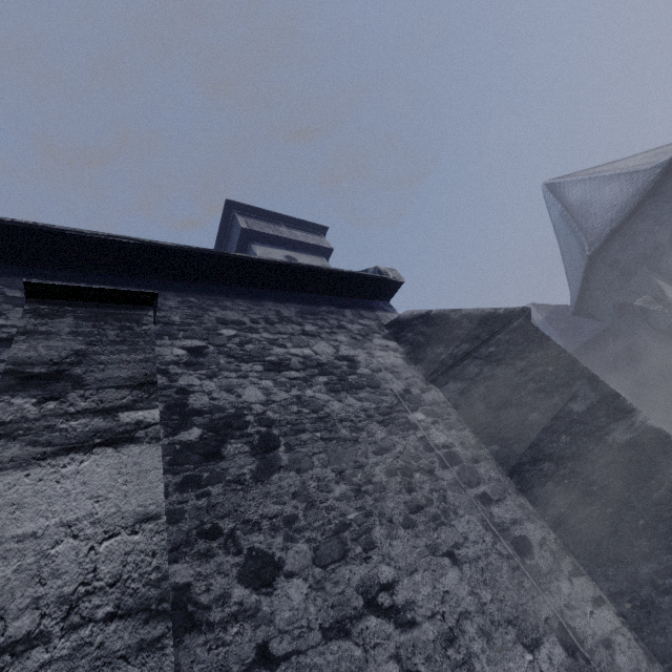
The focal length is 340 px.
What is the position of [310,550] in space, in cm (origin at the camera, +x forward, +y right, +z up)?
(249, -19, -159)

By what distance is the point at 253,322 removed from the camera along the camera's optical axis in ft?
14.5

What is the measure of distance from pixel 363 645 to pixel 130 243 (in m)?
4.37

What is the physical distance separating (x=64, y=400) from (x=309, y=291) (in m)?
4.25

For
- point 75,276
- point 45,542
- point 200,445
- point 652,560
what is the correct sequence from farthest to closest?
point 75,276 → point 652,560 → point 200,445 → point 45,542

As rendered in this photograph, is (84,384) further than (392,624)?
No

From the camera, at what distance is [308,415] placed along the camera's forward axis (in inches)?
139

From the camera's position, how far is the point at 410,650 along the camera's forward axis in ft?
7.38

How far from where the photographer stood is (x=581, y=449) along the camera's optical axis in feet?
12.3

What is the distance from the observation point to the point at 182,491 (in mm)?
2471

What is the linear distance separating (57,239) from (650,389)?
47.2 feet

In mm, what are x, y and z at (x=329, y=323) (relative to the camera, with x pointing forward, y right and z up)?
(5113, -104, 184)

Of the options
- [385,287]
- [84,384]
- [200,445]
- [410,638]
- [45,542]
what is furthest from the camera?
[385,287]

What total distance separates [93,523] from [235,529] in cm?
137

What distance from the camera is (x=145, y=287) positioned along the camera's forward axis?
13.5ft

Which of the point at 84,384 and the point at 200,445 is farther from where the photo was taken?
the point at 200,445

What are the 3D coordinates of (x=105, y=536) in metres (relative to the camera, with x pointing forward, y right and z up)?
(1.23, -0.84, -0.73)

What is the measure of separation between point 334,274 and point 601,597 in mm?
4872

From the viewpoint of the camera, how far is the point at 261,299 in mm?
4918

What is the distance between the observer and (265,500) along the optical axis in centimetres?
266

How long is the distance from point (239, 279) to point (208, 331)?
1.22 m

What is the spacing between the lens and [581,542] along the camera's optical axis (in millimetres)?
3430

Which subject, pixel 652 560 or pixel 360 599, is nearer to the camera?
pixel 360 599
